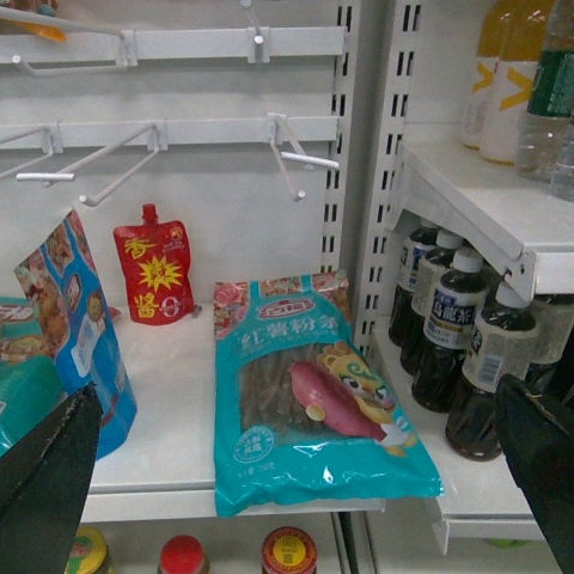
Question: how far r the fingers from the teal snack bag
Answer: About 410 mm.

